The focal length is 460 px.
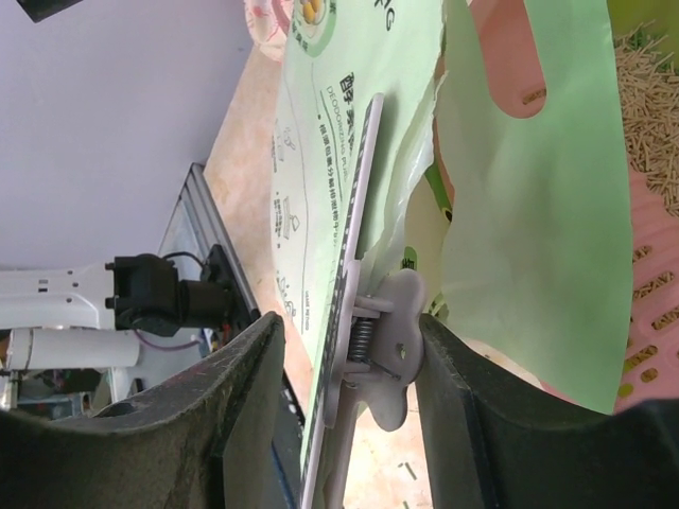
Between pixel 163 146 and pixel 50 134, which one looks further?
pixel 163 146

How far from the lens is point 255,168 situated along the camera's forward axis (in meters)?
0.628

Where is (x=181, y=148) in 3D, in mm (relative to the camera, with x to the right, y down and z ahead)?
(-269, -181, 800)

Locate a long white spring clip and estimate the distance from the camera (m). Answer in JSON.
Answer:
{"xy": [379, 338], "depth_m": 0.138}

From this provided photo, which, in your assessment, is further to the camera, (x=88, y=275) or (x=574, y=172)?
(x=88, y=275)

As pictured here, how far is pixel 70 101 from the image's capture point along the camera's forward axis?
26.93 inches

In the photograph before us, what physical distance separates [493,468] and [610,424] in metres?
0.028

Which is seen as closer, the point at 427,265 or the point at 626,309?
the point at 626,309

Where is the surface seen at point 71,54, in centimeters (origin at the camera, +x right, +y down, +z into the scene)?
(-36.9, -27.6, 64.7)

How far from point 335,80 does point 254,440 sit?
15.9 centimetres

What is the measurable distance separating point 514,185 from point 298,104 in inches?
4.84

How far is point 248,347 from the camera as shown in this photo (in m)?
0.109

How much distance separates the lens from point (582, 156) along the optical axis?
0.143 metres

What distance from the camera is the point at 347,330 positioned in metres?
0.132

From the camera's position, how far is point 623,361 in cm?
14.9

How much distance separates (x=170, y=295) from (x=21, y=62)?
0.388m

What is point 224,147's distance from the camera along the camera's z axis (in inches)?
28.35

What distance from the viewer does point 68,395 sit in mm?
3493
